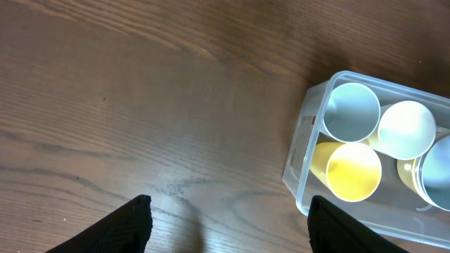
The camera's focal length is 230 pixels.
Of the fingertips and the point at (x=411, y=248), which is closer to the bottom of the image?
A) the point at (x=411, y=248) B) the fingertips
A
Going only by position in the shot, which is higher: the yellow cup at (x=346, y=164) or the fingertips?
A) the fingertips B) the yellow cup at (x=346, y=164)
B
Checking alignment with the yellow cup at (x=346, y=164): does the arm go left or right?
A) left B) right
B
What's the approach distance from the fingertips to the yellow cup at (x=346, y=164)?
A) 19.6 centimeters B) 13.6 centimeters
A
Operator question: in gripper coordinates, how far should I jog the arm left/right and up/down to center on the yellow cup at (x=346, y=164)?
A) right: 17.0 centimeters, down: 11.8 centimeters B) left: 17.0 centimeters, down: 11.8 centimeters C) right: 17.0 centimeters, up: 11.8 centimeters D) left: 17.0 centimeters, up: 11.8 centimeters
A
